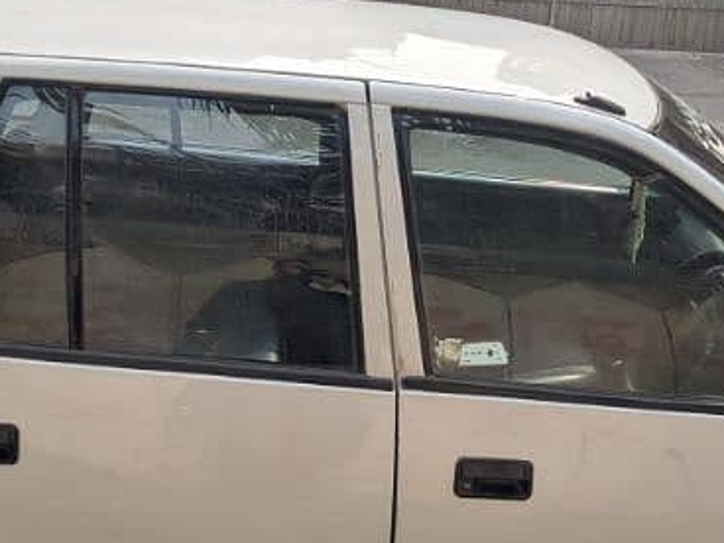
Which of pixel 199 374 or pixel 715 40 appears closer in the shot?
pixel 199 374

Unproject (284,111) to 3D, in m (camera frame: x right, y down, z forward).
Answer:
(-0.16, -0.34, 2.73)

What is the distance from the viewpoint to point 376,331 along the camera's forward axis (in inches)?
105

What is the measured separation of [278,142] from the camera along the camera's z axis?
274 centimetres

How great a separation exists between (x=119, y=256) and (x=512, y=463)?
0.95 meters

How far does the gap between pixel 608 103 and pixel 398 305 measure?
69cm

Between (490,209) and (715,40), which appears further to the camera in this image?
(715,40)

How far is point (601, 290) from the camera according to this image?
2797 millimetres

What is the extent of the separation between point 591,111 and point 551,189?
19cm

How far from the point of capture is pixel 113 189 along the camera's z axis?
275cm

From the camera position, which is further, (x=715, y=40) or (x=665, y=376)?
(x=715, y=40)

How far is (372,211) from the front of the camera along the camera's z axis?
2690 mm

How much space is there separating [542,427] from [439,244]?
1.50ft

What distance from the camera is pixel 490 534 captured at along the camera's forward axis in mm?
2662

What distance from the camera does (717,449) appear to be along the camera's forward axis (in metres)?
2.64

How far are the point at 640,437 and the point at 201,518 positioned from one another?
3.13 feet

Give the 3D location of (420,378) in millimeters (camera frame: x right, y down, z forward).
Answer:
(123, 227, 2641)

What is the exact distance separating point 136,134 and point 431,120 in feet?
2.08

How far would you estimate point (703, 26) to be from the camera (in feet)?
40.0

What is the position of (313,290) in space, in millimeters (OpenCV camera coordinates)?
(-102, 41, 2709)

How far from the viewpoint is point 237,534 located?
8.83ft
